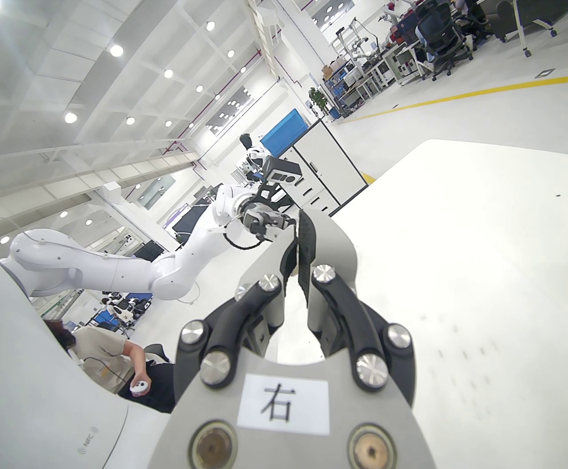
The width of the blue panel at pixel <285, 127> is 0.9 ft.
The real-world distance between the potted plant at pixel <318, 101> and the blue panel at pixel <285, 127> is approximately 15.1 ft.
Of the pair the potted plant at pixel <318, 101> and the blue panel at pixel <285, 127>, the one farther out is the potted plant.
